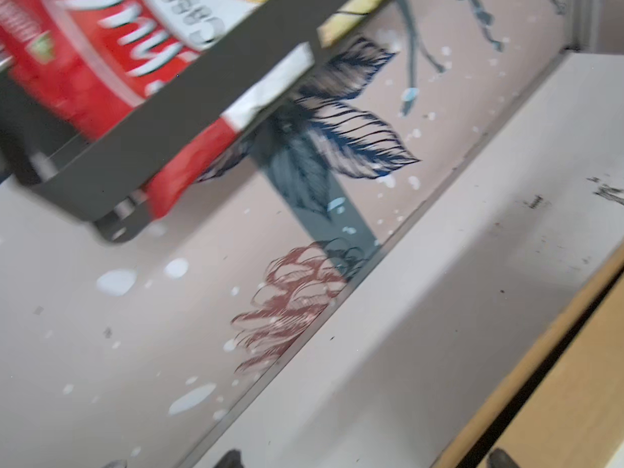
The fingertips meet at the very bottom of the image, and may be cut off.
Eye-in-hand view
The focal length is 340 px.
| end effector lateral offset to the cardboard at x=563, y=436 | 12.5 cm to the right |
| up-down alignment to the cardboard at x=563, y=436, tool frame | 8.9 cm down |
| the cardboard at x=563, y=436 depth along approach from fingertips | 8.0 cm |
